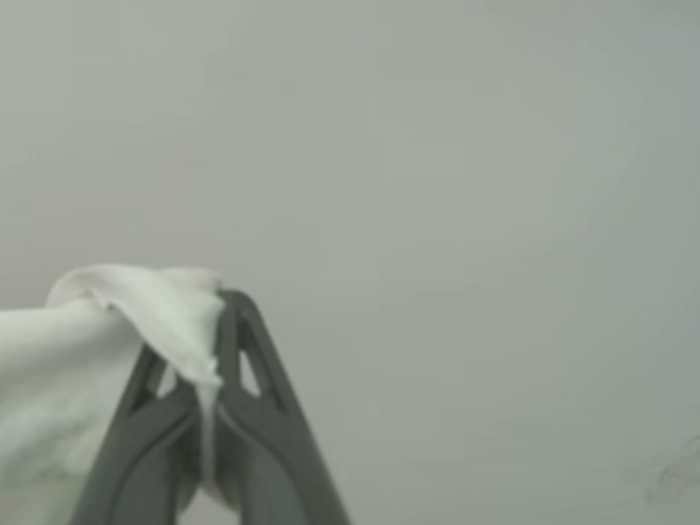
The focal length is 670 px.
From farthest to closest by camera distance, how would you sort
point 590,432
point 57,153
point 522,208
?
1. point 590,432
2. point 522,208
3. point 57,153

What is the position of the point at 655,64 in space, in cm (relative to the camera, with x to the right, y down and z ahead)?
(18.4, -12.2, 45.3)

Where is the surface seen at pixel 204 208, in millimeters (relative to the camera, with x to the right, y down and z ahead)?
(-100, -38, 447)

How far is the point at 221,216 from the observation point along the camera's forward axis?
1.476 feet

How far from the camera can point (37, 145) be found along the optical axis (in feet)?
1.379

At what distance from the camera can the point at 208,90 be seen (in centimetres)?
42.3

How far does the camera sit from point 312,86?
1.413 ft

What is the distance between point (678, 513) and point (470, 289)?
0.840 ft

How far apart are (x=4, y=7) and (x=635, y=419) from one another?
0.531 meters

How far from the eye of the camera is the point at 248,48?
41.8cm

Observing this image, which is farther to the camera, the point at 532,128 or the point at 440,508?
the point at 440,508

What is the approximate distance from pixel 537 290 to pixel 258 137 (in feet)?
0.724

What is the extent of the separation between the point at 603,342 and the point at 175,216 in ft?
1.032

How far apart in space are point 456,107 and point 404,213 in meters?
0.075

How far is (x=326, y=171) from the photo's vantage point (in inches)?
17.68

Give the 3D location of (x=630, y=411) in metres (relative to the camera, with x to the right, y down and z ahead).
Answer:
(0.200, 0.109, 0.531)

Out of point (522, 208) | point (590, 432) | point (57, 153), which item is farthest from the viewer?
point (590, 432)

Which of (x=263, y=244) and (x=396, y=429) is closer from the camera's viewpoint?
(x=263, y=244)

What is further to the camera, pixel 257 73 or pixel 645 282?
pixel 645 282

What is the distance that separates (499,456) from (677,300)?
0.165 meters

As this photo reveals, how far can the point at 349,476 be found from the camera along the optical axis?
20.66 inches

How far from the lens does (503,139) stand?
457 millimetres

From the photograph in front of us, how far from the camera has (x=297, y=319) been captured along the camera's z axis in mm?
480
